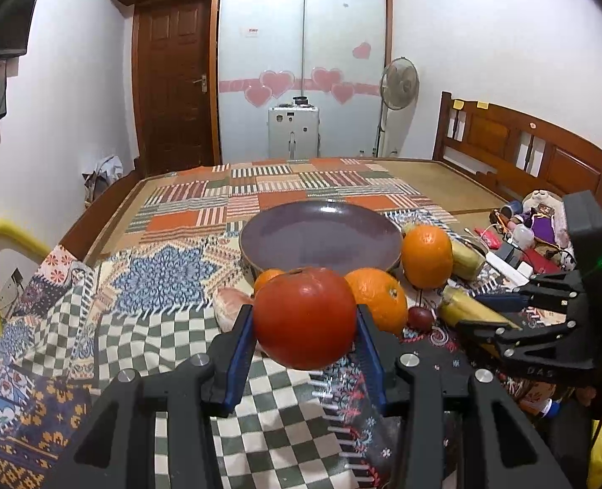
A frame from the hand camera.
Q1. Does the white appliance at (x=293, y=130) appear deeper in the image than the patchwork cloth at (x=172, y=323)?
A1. Yes

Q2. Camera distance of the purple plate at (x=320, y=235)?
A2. 0.33 m

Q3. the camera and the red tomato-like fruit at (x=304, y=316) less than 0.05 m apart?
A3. No

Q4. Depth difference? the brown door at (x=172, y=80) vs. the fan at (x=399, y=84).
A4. 0.46 m

